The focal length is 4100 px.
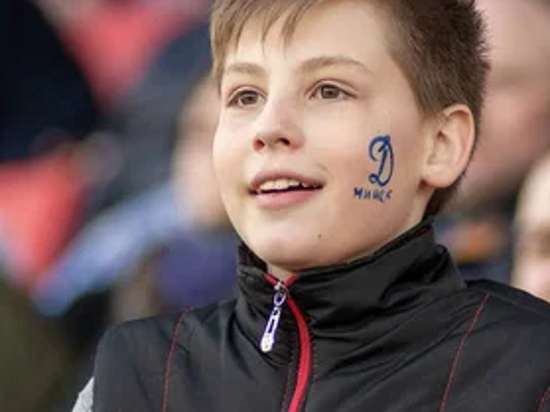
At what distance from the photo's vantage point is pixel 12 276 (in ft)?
33.8

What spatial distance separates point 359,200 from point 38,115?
8.34m

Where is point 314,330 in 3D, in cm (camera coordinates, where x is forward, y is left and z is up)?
(456, -4, -14)

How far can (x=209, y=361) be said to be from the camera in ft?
15.2

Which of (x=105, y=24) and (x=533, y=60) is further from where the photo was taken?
(x=105, y=24)

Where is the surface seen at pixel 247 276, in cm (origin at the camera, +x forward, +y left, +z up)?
(463, 3, -8)

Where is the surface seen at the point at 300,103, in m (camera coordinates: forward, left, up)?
(4.48, -0.03, 0.11)

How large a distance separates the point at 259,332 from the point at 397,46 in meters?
0.36

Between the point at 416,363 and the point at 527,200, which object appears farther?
the point at 527,200

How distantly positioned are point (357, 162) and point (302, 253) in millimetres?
116

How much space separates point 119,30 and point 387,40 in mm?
9357

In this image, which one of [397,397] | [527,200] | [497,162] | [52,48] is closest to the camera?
[397,397]

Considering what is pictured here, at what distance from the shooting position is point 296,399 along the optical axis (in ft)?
14.7

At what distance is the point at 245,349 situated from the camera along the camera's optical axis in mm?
4618

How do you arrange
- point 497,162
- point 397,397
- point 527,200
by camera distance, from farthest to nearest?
1. point 497,162
2. point 527,200
3. point 397,397

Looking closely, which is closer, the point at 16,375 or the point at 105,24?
the point at 16,375

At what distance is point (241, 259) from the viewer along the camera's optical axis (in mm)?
4696

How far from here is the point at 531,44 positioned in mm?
9881

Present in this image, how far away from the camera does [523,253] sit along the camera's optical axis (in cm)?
775

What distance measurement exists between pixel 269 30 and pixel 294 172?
7.2 inches

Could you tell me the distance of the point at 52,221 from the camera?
38.8 feet

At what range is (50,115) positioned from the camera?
12.8m

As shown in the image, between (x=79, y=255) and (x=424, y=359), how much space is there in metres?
6.78
